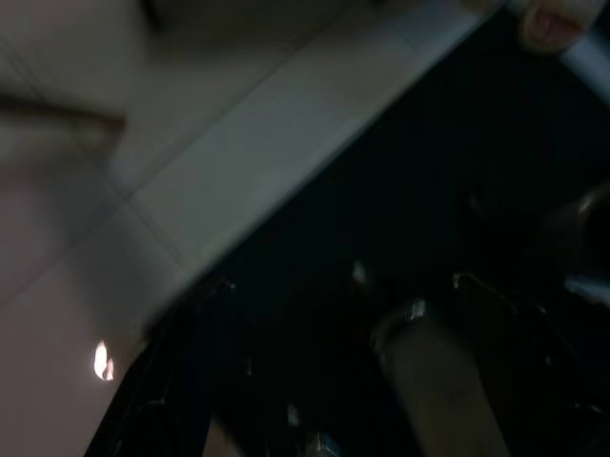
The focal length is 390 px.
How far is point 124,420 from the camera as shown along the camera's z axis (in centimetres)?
6.5

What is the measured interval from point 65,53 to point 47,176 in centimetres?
27.1

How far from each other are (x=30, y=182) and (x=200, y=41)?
460 millimetres

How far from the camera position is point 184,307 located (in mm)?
86

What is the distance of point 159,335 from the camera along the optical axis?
7.8cm

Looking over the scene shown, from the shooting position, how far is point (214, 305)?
9.3cm

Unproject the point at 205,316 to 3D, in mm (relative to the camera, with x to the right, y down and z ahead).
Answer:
(-23, 19, 87)

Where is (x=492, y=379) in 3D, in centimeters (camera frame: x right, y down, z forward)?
(4.2, 3.4, 8.9)

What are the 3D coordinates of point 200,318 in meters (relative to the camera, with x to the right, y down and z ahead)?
(-0.024, 0.019, 0.085)

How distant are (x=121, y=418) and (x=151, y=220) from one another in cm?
73.1

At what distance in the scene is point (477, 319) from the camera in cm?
10.1

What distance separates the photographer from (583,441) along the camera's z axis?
0.272 ft

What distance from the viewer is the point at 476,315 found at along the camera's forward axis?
0.334 feet

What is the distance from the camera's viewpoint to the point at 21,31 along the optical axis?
0.823 m

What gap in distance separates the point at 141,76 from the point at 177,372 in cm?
90.4

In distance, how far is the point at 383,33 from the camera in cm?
81.9

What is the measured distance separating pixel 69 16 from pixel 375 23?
2.191 feet
